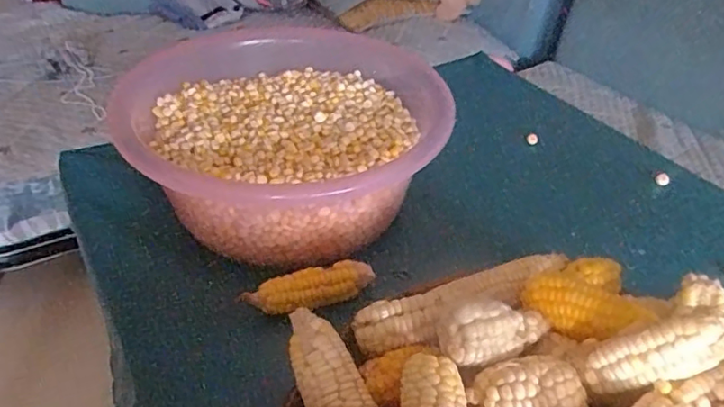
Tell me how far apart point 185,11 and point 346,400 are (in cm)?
145.5

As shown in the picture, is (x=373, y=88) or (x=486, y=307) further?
(x=373, y=88)

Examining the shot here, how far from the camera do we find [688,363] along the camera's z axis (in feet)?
1.08

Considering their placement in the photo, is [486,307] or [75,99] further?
[75,99]

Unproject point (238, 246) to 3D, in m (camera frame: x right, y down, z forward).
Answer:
(-0.121, 0.042, 0.550)

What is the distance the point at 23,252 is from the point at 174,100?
2.876 ft

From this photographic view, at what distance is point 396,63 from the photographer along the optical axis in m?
0.76

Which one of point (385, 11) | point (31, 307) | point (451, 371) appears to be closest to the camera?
point (451, 371)

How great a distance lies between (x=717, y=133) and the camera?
52.50 inches

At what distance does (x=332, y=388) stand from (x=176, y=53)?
0.48 m

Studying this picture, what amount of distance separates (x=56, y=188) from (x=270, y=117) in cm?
73.1

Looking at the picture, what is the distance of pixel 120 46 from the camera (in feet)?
4.76

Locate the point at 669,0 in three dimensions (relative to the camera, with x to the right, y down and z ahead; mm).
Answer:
(772, -510, 1417)

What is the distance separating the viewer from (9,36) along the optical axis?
146.0 cm

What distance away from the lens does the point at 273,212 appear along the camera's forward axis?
50.5 cm

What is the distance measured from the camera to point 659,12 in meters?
1.45

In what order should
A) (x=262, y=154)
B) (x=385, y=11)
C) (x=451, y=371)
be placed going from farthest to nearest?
1. (x=385, y=11)
2. (x=262, y=154)
3. (x=451, y=371)

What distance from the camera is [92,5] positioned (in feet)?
5.39

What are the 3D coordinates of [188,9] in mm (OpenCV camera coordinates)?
(-484, -542, 1576)

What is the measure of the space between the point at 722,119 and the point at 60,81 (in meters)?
1.55

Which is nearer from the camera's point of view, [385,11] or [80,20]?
[80,20]

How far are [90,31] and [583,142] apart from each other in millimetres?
1271

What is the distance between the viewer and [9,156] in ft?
3.70
